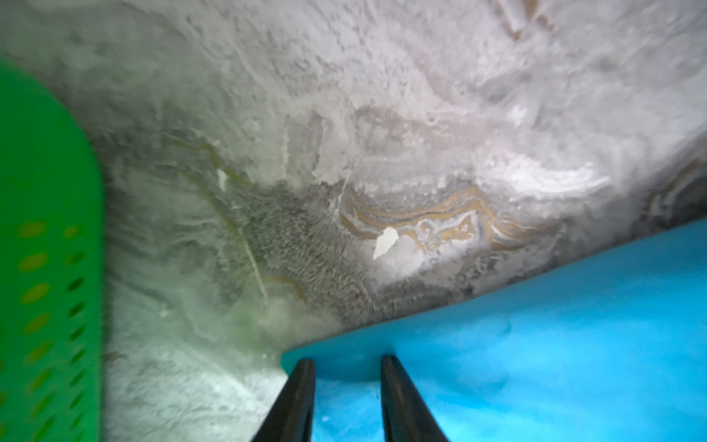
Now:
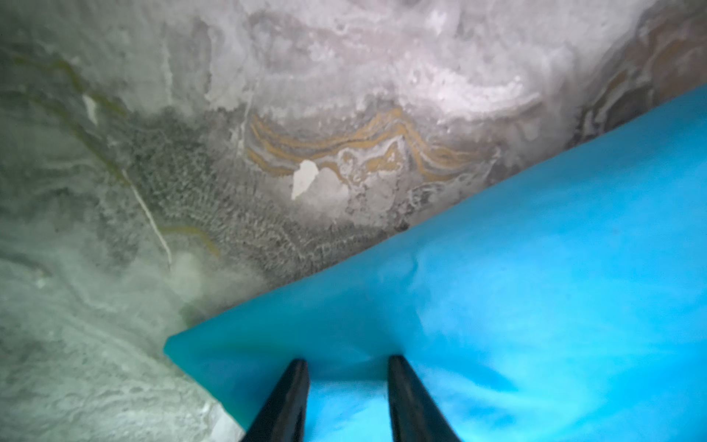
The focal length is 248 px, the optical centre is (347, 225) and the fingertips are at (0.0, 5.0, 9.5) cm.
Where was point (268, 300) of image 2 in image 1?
[348, 338]
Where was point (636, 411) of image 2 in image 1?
out of view
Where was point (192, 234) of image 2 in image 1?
[286, 283]
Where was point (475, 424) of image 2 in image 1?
out of view
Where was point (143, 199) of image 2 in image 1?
[252, 252]
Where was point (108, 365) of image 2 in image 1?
[204, 385]
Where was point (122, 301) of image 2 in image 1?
[223, 333]
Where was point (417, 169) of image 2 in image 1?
[486, 239]
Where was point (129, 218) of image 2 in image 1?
[239, 267]
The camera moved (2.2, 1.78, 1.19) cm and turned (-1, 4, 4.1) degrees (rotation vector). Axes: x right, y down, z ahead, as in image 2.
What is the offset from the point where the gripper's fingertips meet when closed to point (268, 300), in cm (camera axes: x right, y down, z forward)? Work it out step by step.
In image 1: (348, 338)
Lens distortion: small
Corrected for the turn = (348, 338) rotated by (1, -4, -4.1) degrees = (339, 333)
Disparity in x = 339 − 268 = 71 px
Pixels from centre = 339 − 347 = -8 px
Depth = (focal length × move right − pixels from centre × move ahead) / disparity = (248 × 2.2 − (-8) × 1.19) / 71 = (545.6 − (-9.52)) / 71 = 555.12 / 71 = 7.8 cm
Right of the camera ≈ -2.5 cm
Down from the camera ≈ 2.2 cm
From the fingertips = (right, down, depth) − fingertips = (-2.5, 2.2, 7.8) − (0.0, 5.0, 9.5) = (-2.5, -2.8, -1.7) cm
Between the fingers? no
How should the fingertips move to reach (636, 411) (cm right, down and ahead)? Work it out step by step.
In image 1: out of view, so can't triangulate
Depth by eye ≈ 11.0 cm
Right of the camera ≈ 12.9 cm
Down from the camera ≈ 7.7 cm
From the fingertips = (right, down, depth) − fingertips = (12.9, 7.7, 11.0) − (0.0, 5.0, 9.5) = (12.9, 2.7, 1.5) cm
Between the fingers? no
